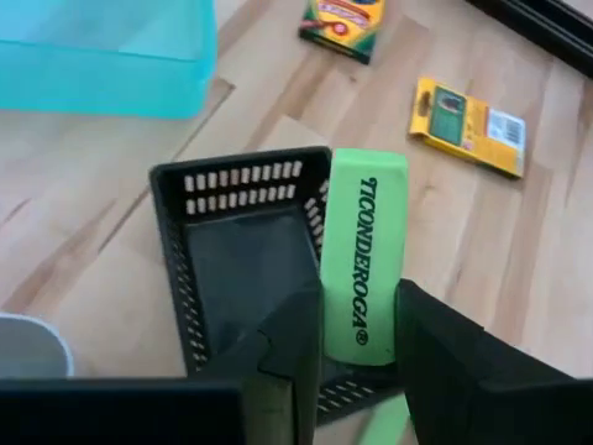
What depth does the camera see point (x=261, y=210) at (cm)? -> 28.6 cm.
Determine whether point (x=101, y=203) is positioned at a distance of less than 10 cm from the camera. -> No.
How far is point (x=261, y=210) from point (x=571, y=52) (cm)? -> 42.2 cm.
